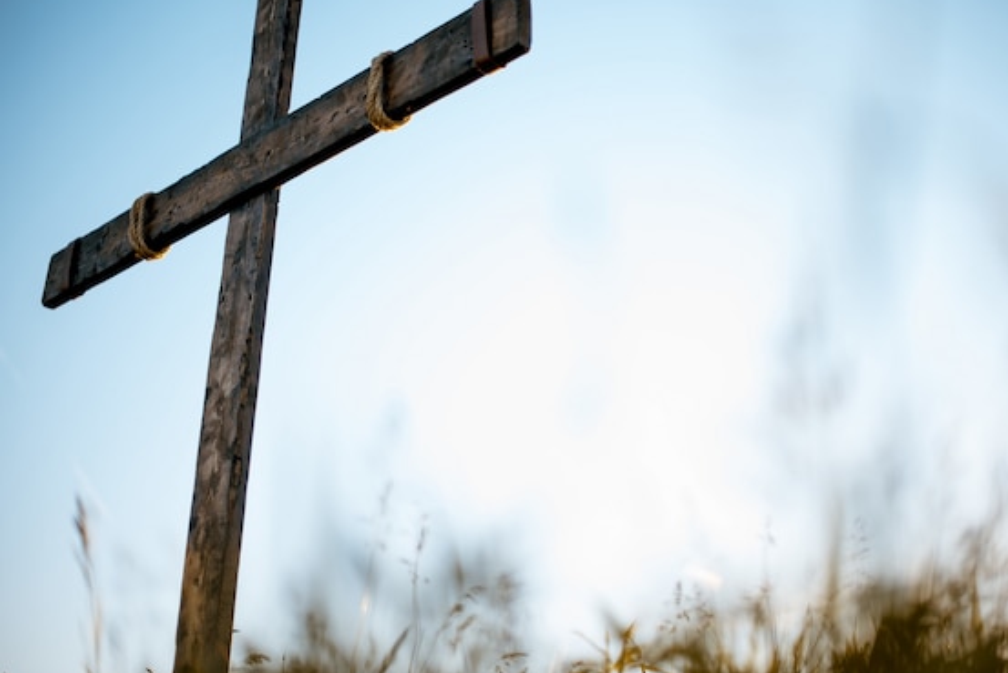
**Question:** Figure out whether the weathered wood plank near 296,143 or the surface at 903,586 is nearer the camera.
**Answer:** the surface at 903,586

**Question:** Give me the direct distance from the weathered wood plank near 296,143 to the twine knot near 380,97. Roughly is fine.
**Answer:** 41 cm

**Question:** The twine knot near 380,97 — depth? Roughly is fine.
**Answer:** 452 cm

**Question:** Between the surface at 232,422 and the surface at 903,586, how far is it? Roughly is fine.
**Answer:** 259 cm

**Question:** Depth estimate for the surface at 274,86, please. Roughly is fine.
**Answer:** 505 cm

**Question:** What's the distance from my viewpoint to the surface at 232,422? Roughly is fine.
**Answer:** 450 cm

**Question:** Checking: how far is the surface at 423,88 from my camera right now? Roughly is fine.
**Answer:** 443 cm

